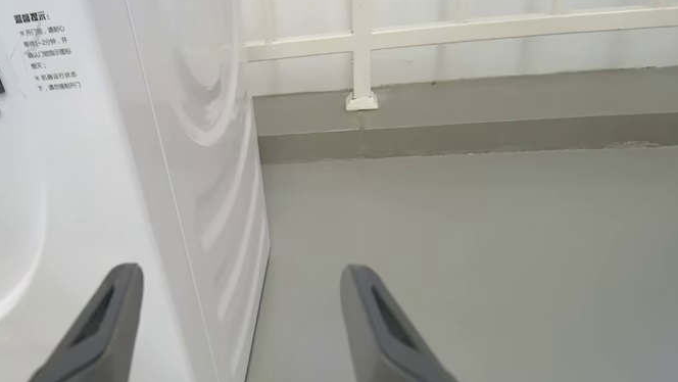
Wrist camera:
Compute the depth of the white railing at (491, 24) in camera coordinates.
109.6 centimeters
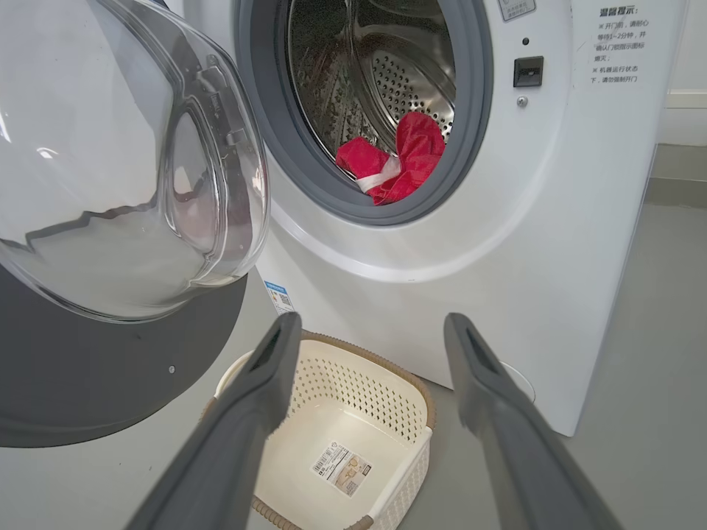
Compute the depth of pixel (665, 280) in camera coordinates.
67.6 centimeters
